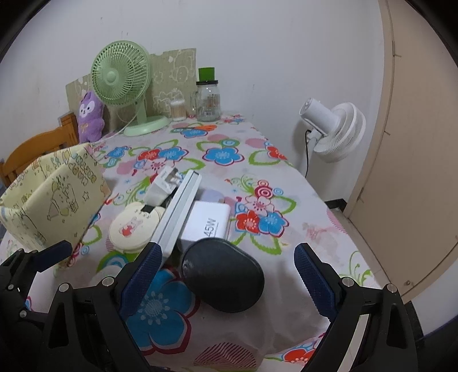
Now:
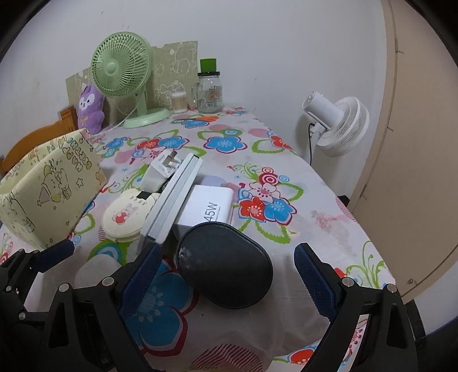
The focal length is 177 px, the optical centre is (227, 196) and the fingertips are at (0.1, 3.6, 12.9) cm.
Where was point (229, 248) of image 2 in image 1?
[226, 261]
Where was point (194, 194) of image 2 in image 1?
[195, 210]
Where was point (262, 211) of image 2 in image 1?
[257, 224]
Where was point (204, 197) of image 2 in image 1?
[204, 213]
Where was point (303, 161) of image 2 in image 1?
[298, 172]
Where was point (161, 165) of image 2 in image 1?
[164, 181]
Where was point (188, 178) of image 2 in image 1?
[189, 195]
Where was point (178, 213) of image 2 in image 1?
[181, 229]
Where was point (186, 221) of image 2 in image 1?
[188, 236]
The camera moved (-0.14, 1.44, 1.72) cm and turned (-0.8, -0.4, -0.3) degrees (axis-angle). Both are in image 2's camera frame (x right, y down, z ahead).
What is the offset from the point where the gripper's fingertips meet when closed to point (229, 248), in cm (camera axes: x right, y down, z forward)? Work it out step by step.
Match in image 1: (226, 261)
Lens distortion: too large to triangulate
Depth by eye ≈ 12.0 cm
Right of the camera ≈ 0.1 cm
Down from the camera ≈ 3.7 cm
From the fingertips = (right, down, depth) - fingertips = (0.1, 3.7, 12.0) - (0.1, 3.6, 12.9) = (0.0, 0.1, -0.9) cm
Between the fingers? yes
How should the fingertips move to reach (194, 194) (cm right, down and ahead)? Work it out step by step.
Match in image 1: (195, 210)
Lens distortion: too large to triangulate
Depth by eye ≈ 16.8 cm
Right of the camera = (x - centre x) × depth / focal length = (194 - 227) × 16.8 / 177 = -3.1 cm
Down from the camera = (y - centre y) × depth / focal length = (194 - 196) × 16.8 / 177 = -0.2 cm
From the fingertips = (right, down, depth) - fingertips = (-3.1, -0.2, 16.8) - (0.1, 3.6, 12.9) = (-3.2, -3.8, 3.9) cm
Between the fingers? no
